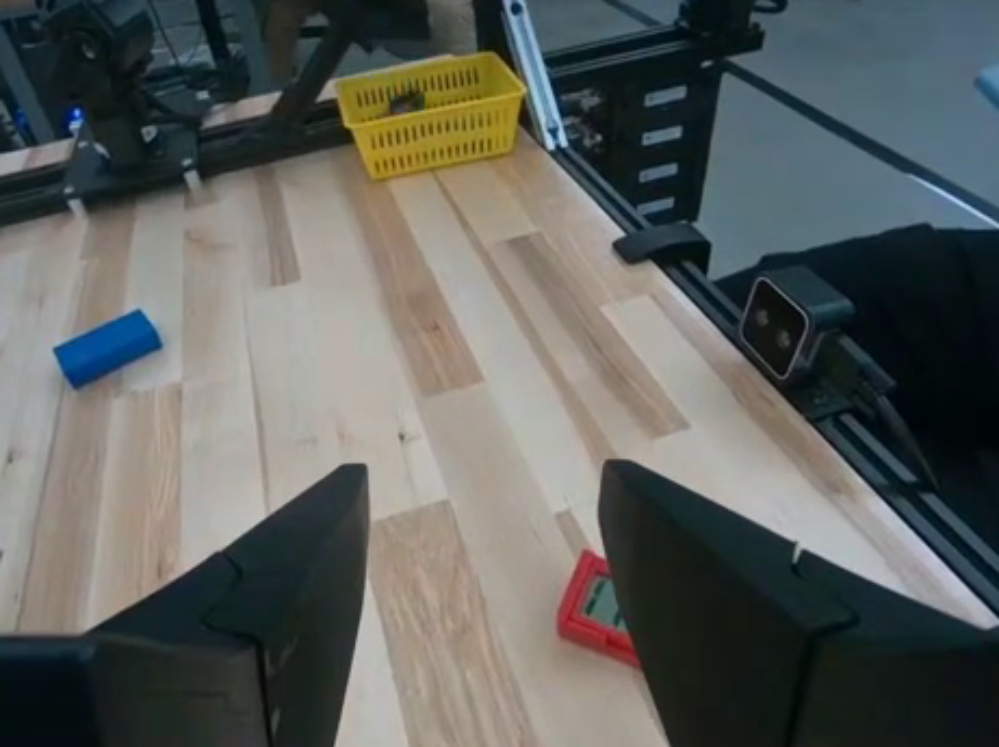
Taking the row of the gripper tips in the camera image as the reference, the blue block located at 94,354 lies above it.
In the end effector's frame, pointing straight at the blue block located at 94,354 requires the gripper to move down.
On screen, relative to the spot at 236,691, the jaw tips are higher.
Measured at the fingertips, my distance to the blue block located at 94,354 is 411 mm.
